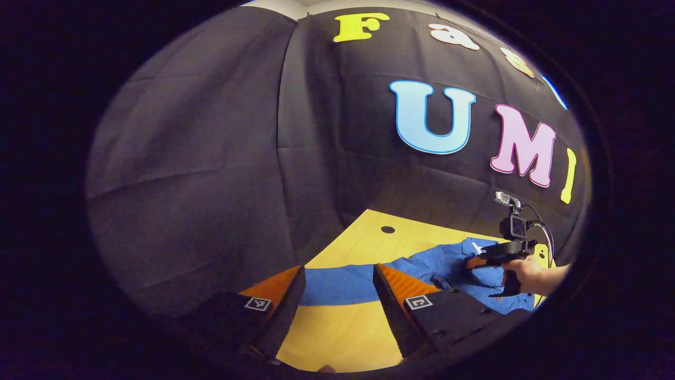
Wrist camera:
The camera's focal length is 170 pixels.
### For the spot at pixel (223, 114) and the blue sleeve at (337, 284), which is farther from the camera?
A. the blue sleeve at (337, 284)
B. the spot at pixel (223, 114)
B.

### What distance is there between the spot at pixel (382, 71) and the blue sleeve at (337, 284)?
A. 39.2 centimetres
B. 75.1 centimetres
B.

### Can you tell if the spot at pixel (210, 216) is more than 23 centimetres away from the camera?
A. Yes
B. No
A.

### Which of the two, the spot at pixel (348, 99) or the spot at pixel (311, 269), is further from the camera?
A. the spot at pixel (311, 269)
B. the spot at pixel (348, 99)
B.

### Is the spot at pixel (382, 71) further away from the camera than the spot at pixel (319, 150)?
A. No
B. Yes
A.

### How far off is the spot at pixel (348, 99) from the spot at pixel (223, 114)?
A. 45.5 centimetres
B. 90.6 centimetres
C. 180.2 centimetres
A.

### How far into the scene is the spot at pixel (415, 136), counting from the camera?
A. 94.4 centimetres
B. 27.0 centimetres
C. 176.5 centimetres
D. 50.5 centimetres
D.

